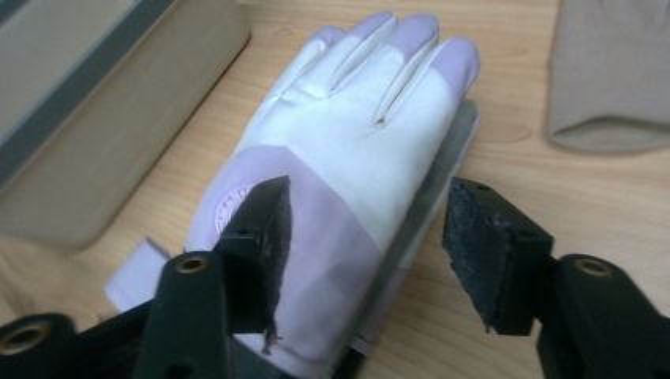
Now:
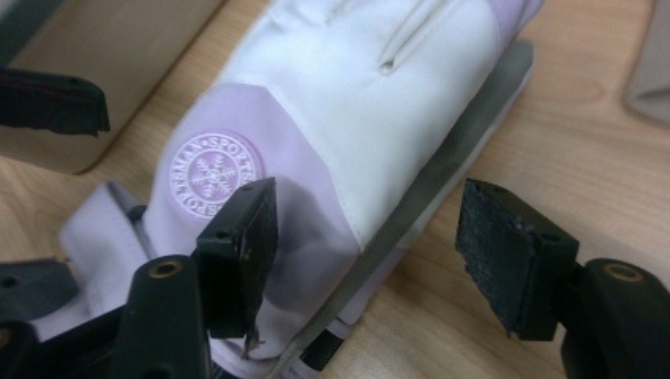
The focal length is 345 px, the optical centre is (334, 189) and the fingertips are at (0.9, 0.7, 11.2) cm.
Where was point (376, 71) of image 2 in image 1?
[373, 127]
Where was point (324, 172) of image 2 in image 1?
[343, 205]
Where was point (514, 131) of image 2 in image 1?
[473, 167]
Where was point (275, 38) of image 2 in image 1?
[288, 110]
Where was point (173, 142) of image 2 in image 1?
[213, 195]
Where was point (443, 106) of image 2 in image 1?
[424, 145]
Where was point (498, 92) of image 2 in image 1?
[456, 139]
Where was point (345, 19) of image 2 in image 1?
[342, 94]
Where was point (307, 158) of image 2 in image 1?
[326, 196]
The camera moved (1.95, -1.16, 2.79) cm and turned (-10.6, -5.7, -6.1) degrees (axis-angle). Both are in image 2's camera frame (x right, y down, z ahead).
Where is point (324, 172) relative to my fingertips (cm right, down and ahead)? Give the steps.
In image 1: (343, 205)
Lens distortion: small
Corrected for the turn = (343, 205) rotated by (10.6, 5.7, 6.1) degrees = (379, 144)
Shift in x = 379 - 324 = 55 px
Pixels from centre = 379 - 334 = 45 px
Depth = (focal length · move right - pixels from centre · move ahead) / shift = (345 · 1.95 - 45 · 2.79) / 55 = (672.75 - 125.55) / 55 = 547.2 / 55 = 9.9 cm
Right of the camera = (x - centre x) · depth / focal length = (324 - 334) · 9.9 / 345 = -0.3 cm
Down from the camera = (y - centre y) · depth / focal length = (172 - 189) · 9.9 / 345 = -0.5 cm
Offset = (right, down, depth) - fingertips = (-0.3, -0.5, 9.9) - (0.9, 0.7, 11.2) = (-1.2, -1.2, -1.3) cm
Between the fingers? maybe
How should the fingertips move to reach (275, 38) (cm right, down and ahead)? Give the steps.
In image 1: (288, 110)
Lens distortion: small
Corrected for the turn = (288, 110) rotated by (10.6, 5.7, 6.1) degrees = (333, 37)
Shift in x = 333 - 275 = 58 px
Pixels from centre = 333 - 334 = -1 px
Depth = (focal length · move right - pixels from centre · move ahead) / shift = (345 · 1.95 - (-1) · 2.79) / 58 = (672.75 - (-2.79)) / 58 = 675.54 / 58 = 11.6 cm
Right of the camera = (x - centre x) · depth / focal length = (275 - 334) · 11.6 / 345 = -2.0 cm
Down from the camera = (y - centre y) · depth / focal length = (38 - 189) · 11.6 / 345 = -5.1 cm
Offset = (right, down, depth) - fingertips = (-2.0, -5.1, 11.6) - (0.9, 0.7, 11.2) = (-2.9, -5.8, 0.4) cm
Between the fingers? no
